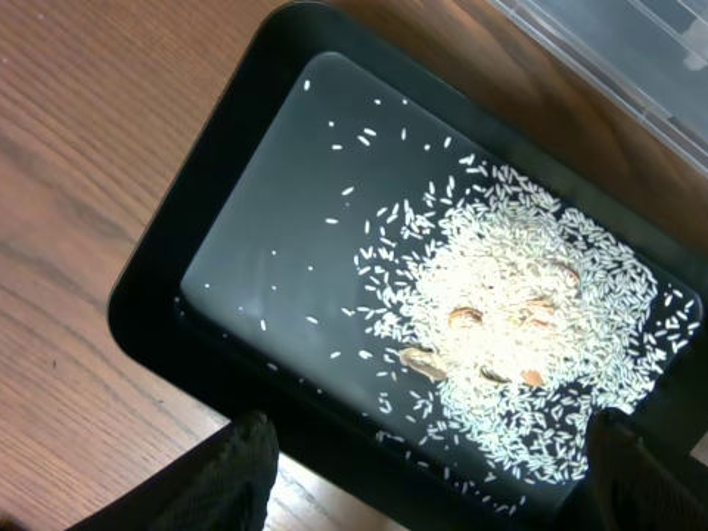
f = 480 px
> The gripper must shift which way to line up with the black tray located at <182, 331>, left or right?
left
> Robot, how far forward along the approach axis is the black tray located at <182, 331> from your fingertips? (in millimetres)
148
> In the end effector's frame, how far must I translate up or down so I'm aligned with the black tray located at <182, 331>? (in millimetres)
down by 74
